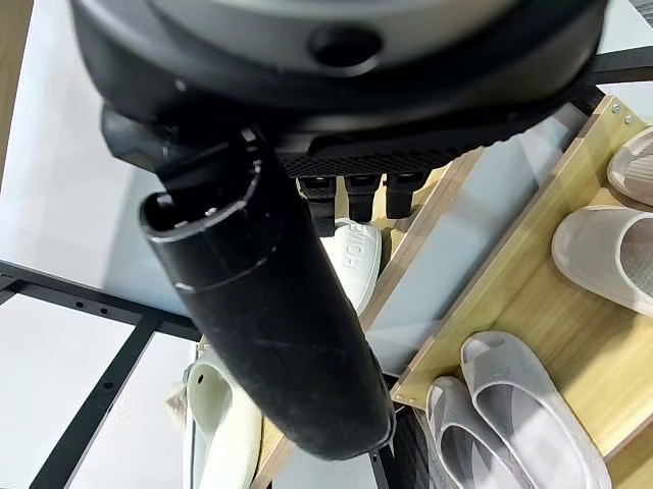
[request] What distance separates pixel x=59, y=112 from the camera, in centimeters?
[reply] approx. 37 cm
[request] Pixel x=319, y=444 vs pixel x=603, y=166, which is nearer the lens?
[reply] pixel x=319, y=444
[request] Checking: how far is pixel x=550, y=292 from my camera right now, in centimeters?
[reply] approx. 44 cm
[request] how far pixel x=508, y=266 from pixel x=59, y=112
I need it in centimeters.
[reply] approx. 63 cm
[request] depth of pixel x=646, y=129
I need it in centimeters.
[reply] approx. 38 cm
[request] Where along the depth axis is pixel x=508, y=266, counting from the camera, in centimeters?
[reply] approx. 47 cm
